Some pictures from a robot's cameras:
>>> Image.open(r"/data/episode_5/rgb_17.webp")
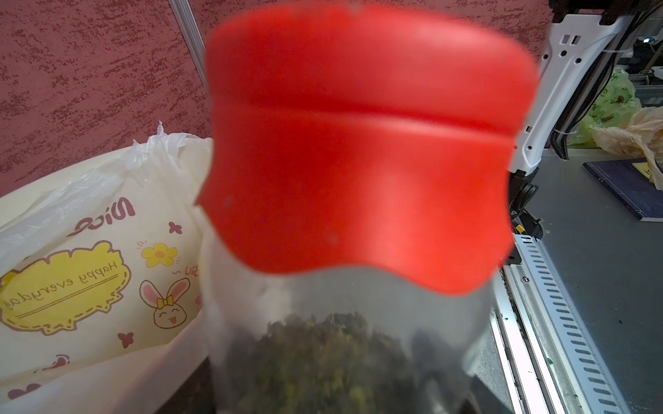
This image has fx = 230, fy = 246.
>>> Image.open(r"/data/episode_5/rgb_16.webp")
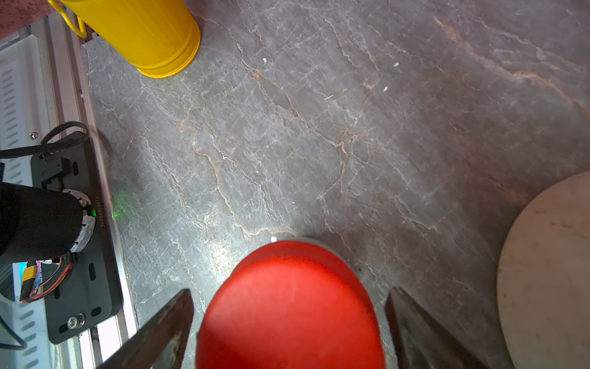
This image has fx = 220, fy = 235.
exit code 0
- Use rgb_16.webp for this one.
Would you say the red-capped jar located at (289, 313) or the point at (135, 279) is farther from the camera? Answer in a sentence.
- It would be the point at (135, 279).
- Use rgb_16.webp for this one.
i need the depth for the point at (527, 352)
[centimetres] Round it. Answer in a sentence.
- It's about 16 cm away.
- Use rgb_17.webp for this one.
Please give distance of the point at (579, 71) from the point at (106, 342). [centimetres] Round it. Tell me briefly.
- Just about 59 cm.
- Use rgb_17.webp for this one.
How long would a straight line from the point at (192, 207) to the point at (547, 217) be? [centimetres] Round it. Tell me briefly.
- roughly 68 cm
